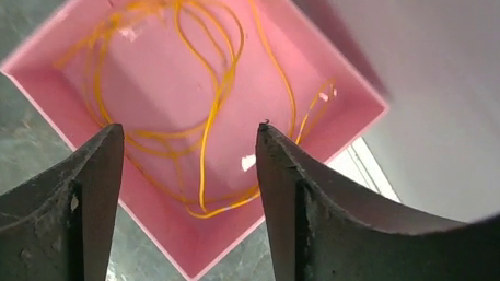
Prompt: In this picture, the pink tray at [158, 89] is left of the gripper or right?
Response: left

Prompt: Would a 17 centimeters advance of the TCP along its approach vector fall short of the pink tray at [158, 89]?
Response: no

